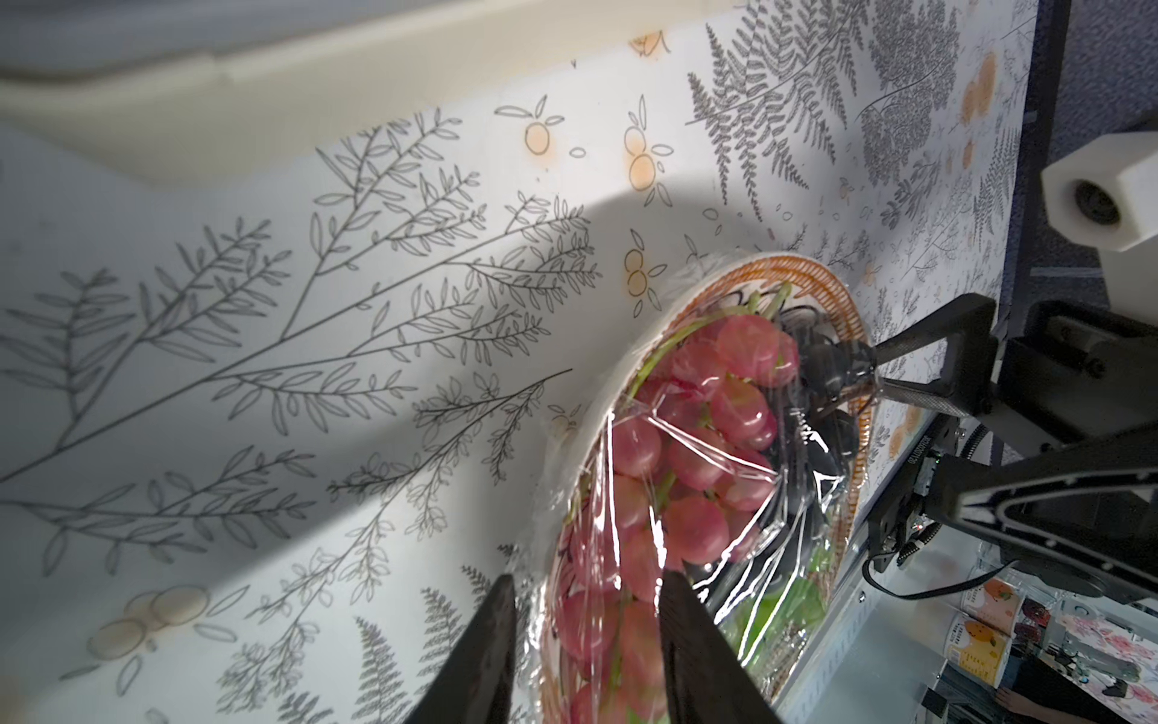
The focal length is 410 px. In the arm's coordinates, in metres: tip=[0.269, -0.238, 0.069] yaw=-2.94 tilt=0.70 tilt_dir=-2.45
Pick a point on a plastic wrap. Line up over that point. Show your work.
Plastic wrap: at (705, 476)
Going straight down, the gripper lands at: (495, 501)
Gap right in the image ~ 0.051 m
Gap up in the image ~ 0.010 m
Image right, in the arm's axes = (cos(yaw), sin(yaw)) = (cos(-2.94), sin(-2.94)) = (-0.980, -0.200)
Image up, in the arm's axes = (-sin(yaw), cos(yaw)) = (0.200, -0.980)
Move = gap right * image right + gap up * image up = 0.051 * (-0.980, -0.200) + 0.010 * (0.200, -0.980) = (-0.048, -0.020) m
New position = tip + move = (0.269, -0.238) + (-0.048, -0.020) = (0.221, -0.258) m
Length of the move = sqrt((-0.048)**2 + (-0.020)**2) = 0.052 m
Lined up before the move (within 0.02 m)? 0.052 >= 0.02, so no
